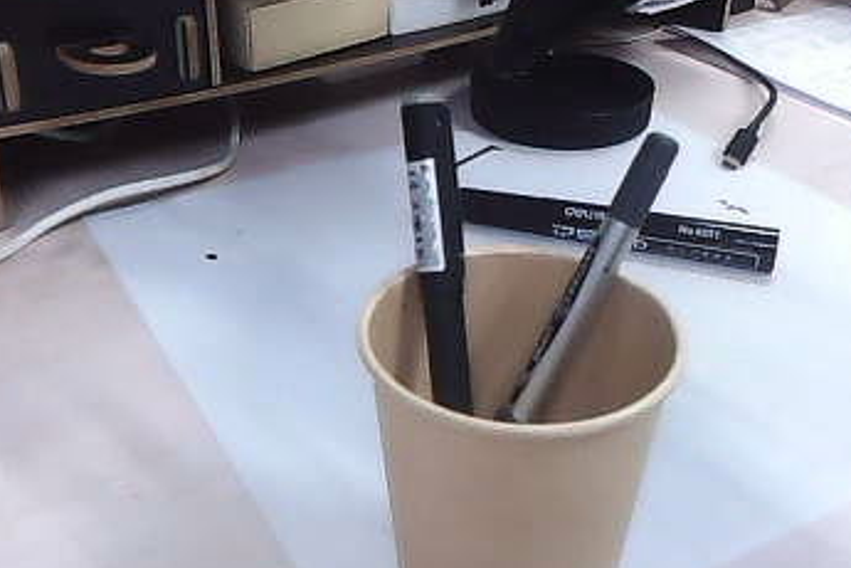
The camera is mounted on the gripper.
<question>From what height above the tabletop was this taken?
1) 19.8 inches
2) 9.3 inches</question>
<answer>2) 9.3 inches</answer>
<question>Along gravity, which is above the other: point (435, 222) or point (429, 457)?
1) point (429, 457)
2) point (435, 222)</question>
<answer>2) point (435, 222)</answer>
